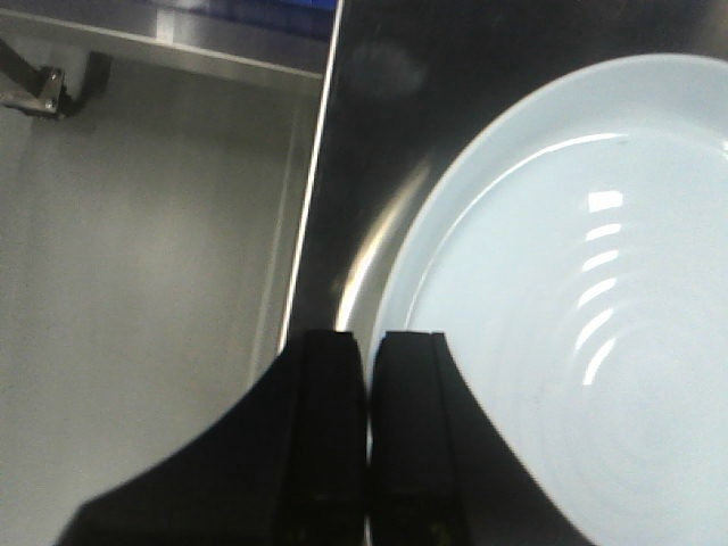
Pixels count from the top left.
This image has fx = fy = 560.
the surface at (411, 429) z distance from camera: 9 centimeters
measured distance the surface at (565, 66) to the surface at (418, 84): 5 centimeters
the surface at (369, 195) camera range: 19 centimeters
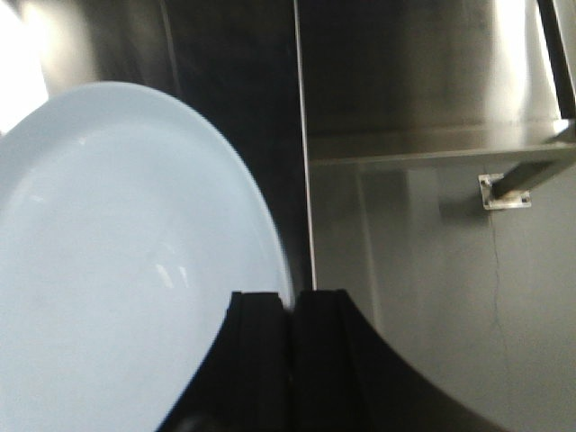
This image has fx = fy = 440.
the surface at (556, 226) z distance from camera: 96 centimeters
measured distance the surface at (512, 94) to the surface at (52, 393): 71 centimeters
the surface at (52, 393) camera range: 18 centimeters
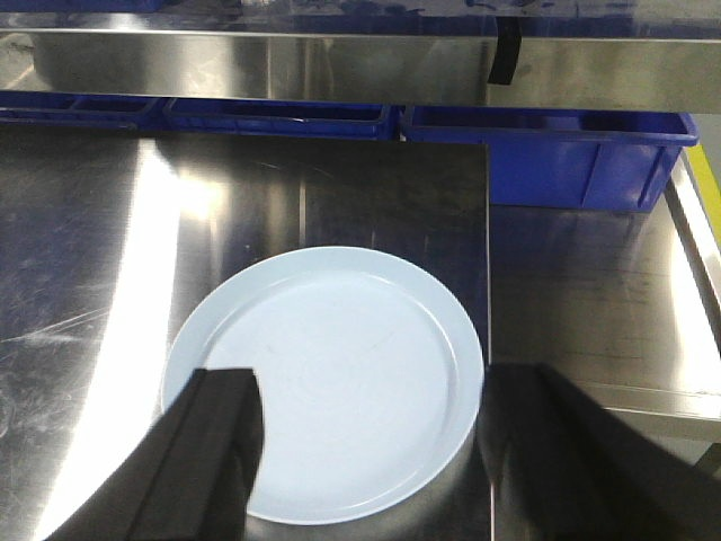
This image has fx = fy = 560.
the surface at (525, 316) z distance from camera: 90 centimeters
measured distance the surface at (657, 222) to the surface at (273, 427): 92 centimeters
the surface at (626, 320) camera range: 87 centimeters
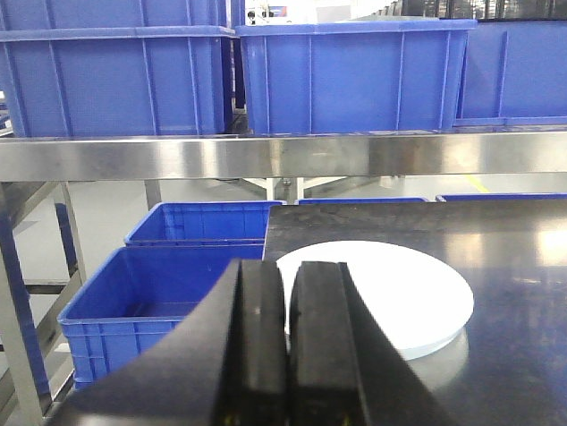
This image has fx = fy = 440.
the surface at (115, 288) z distance from camera: 111 centimeters
measured distance the surface at (115, 288) to the surface at (117, 363): 25 centimeters
the surface at (117, 363) camera range: 91 centimeters
